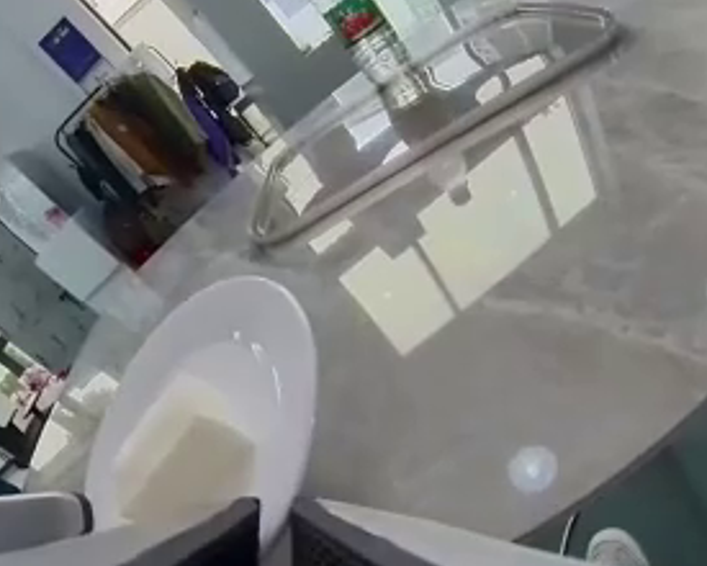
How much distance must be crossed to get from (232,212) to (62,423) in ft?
1.17

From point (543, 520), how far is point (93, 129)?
115.61 inches

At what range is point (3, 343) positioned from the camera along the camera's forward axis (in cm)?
301.3

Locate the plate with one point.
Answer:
(248,348)

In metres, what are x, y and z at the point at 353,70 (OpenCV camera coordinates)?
(0.026, -1.010, 1.749)

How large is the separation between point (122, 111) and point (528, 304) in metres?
2.95

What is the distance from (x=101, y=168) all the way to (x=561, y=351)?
116.29 inches

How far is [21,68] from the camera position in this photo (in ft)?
6.82

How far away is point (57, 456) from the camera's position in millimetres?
309

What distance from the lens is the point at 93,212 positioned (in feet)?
8.22

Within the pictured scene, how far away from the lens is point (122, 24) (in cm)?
251.0

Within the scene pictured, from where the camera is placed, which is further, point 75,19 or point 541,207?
point 75,19

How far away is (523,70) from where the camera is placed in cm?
29.7

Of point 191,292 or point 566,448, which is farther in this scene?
point 191,292

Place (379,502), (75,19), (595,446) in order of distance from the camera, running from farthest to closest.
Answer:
(75,19) → (379,502) → (595,446)

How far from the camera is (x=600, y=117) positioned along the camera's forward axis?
207 mm

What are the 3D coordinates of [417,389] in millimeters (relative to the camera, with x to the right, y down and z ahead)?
(27, 43, 156)

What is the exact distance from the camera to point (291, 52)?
5.329 ft
